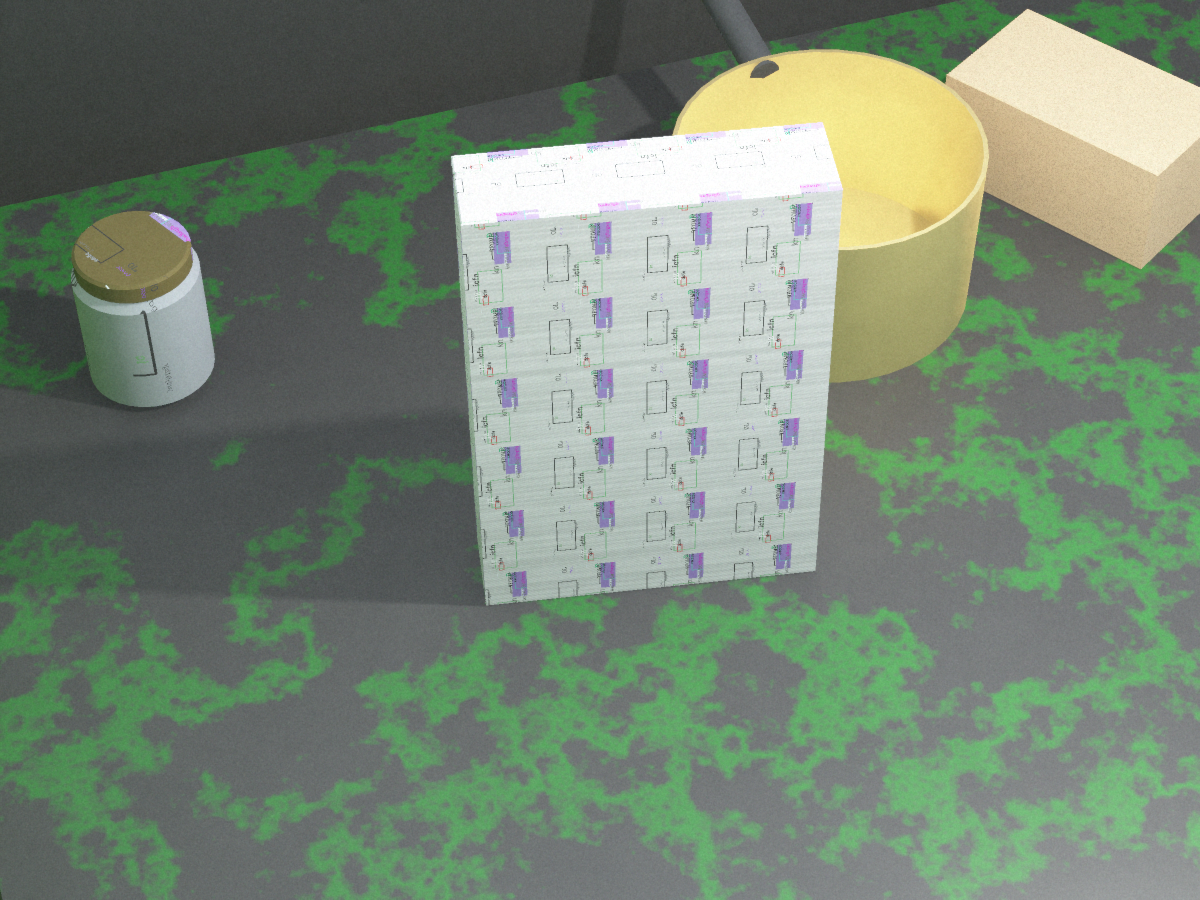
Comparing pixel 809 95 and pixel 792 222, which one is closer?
pixel 792 222

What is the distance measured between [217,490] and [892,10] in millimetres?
708

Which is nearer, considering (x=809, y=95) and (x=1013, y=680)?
(x=1013, y=680)

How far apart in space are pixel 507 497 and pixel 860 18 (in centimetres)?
68.3

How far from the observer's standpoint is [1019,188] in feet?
5.763

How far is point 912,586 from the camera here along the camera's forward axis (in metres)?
1.532

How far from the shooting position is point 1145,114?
1.708 meters

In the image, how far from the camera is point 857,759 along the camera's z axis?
144.3 centimetres

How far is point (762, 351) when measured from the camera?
140.4cm

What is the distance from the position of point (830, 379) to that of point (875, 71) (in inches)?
8.47

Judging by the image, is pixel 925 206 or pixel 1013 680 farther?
pixel 925 206

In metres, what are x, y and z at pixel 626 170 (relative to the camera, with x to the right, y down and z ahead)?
(0.014, -0.145, 1.341)

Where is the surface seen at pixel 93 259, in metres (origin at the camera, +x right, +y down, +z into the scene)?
(-0.310, -0.117, 1.586)

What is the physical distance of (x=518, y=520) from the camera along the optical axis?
4.841 feet

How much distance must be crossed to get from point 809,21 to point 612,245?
69.0 centimetres

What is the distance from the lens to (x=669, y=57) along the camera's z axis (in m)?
1.951

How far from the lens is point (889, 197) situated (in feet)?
5.810

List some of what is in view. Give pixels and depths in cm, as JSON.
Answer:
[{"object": "jar", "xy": [142, 309], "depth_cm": 158.0}]
